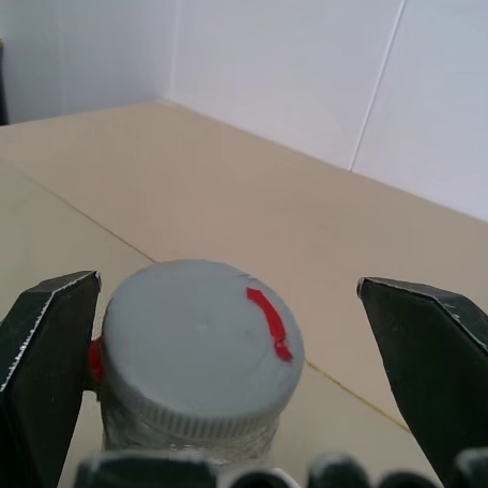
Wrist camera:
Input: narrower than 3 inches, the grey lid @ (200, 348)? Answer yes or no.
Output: yes
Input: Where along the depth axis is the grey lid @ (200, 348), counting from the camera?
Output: 3.2 inches
